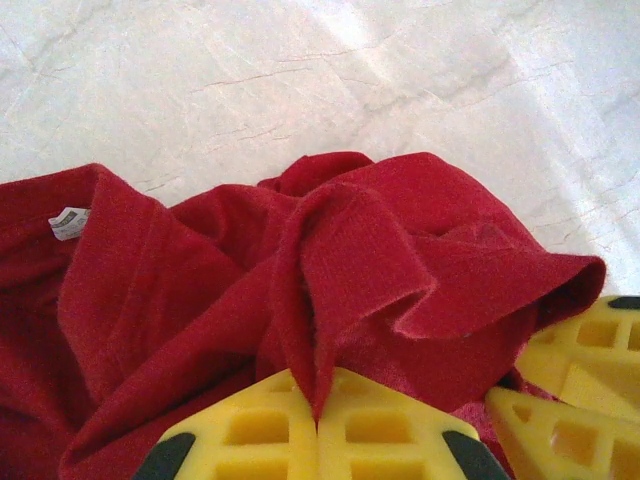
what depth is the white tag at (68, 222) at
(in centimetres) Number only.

14.9

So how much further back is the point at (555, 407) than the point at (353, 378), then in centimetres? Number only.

2.7

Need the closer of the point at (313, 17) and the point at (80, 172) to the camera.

point at (80, 172)

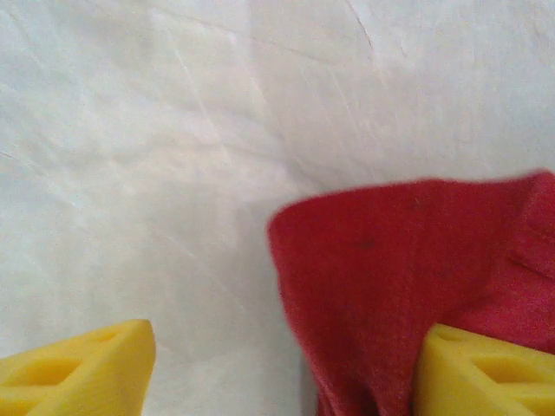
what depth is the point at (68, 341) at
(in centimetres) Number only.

7.7

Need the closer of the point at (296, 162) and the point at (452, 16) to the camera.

point at (296, 162)

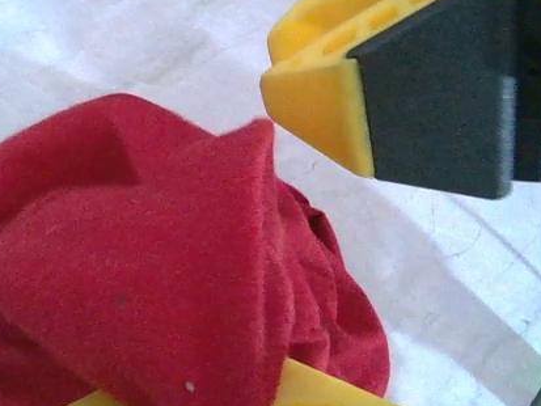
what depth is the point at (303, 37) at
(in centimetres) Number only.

16.7

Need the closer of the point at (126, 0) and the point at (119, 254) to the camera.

point at (119, 254)

